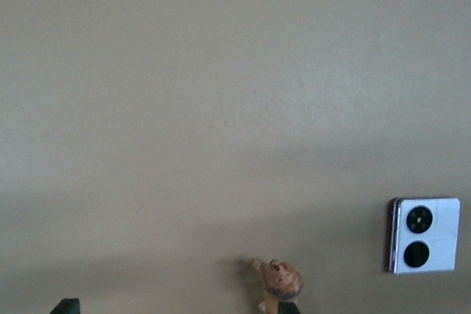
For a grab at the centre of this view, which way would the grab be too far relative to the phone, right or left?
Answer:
left
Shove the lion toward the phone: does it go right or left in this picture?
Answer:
right
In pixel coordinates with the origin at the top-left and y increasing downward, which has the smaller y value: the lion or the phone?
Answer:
the phone
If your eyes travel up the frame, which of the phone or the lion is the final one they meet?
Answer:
the phone
